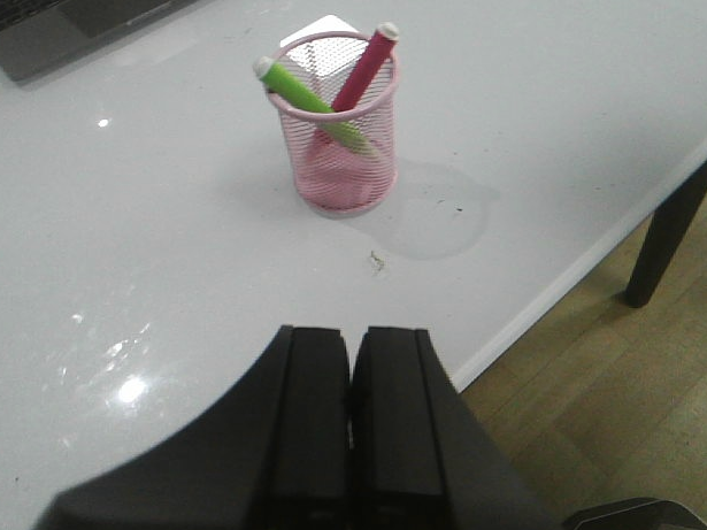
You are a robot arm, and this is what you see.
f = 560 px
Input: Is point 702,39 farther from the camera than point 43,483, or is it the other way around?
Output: Point 702,39.
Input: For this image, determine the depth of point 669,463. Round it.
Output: 105cm.
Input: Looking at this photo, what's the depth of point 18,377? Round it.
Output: 37cm.
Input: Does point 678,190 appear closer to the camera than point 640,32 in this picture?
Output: Yes.
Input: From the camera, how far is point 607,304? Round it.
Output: 123cm.
